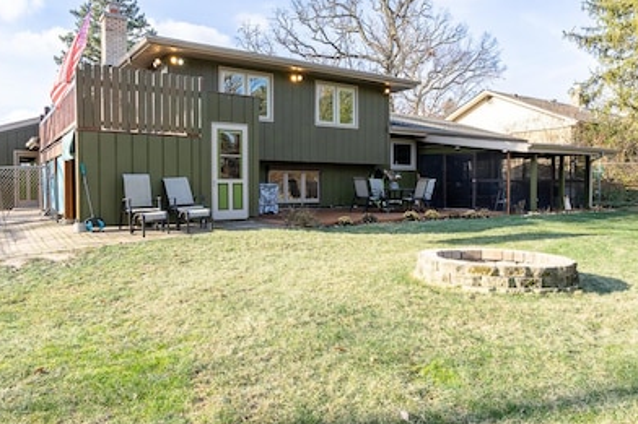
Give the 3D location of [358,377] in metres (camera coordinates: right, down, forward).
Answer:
(0.25, 1.06, 3.10)

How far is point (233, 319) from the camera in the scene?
161 inches

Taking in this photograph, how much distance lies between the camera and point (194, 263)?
6.15 m

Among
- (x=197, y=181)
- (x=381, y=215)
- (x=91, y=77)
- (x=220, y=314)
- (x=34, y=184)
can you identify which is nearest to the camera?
(x=220, y=314)

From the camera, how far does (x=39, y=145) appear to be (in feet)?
55.2

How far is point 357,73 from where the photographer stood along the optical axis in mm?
14370

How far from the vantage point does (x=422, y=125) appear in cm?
1876

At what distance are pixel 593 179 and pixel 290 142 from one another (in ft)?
43.8

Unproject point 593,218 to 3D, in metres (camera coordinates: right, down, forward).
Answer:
(7.57, 0.16, 13.86)

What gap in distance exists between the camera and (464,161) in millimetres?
16648

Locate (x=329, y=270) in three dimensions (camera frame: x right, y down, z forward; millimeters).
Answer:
(116, 710, 5890)

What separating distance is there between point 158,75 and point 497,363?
8.43m

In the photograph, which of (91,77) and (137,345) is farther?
(91,77)

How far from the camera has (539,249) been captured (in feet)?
25.3

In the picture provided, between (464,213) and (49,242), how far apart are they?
10.2 m

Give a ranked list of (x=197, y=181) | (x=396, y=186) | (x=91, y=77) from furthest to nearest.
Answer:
(x=396, y=186) > (x=197, y=181) > (x=91, y=77)

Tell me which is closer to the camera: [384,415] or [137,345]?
[384,415]

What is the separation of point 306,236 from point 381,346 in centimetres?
495

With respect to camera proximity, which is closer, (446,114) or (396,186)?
(396,186)

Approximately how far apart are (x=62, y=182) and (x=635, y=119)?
66.6 ft

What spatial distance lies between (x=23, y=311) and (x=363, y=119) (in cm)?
1249

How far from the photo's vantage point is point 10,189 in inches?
752

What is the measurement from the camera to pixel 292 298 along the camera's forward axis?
470 centimetres
